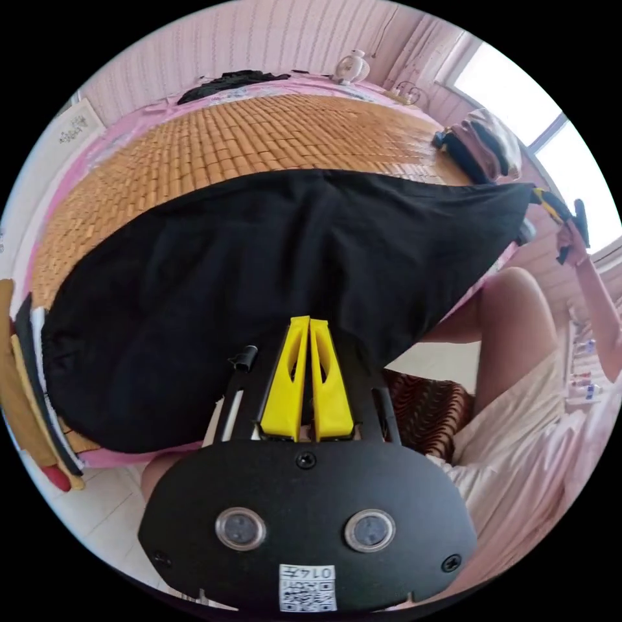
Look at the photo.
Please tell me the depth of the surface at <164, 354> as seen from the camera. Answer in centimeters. It's about 15.7 cm away.
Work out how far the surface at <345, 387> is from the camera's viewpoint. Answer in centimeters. Around 7.5 cm.
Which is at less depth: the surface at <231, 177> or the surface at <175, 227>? Looks like the surface at <175, 227>.
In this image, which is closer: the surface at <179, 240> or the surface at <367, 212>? The surface at <179, 240> is the nearer one.
